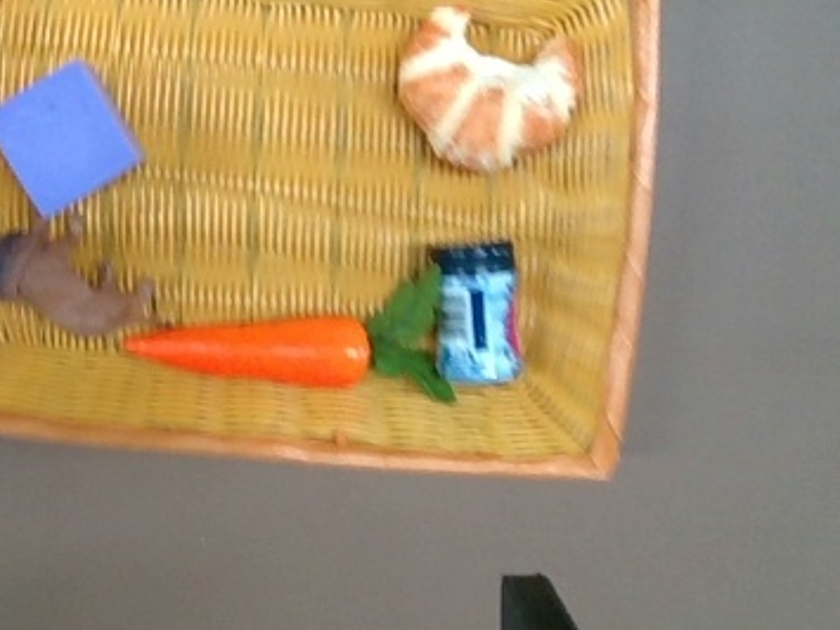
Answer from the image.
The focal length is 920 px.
Along the gripper's forward direction, how far do the fingertips have left to the yellow tray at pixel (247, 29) in meters?
Answer: 0.390
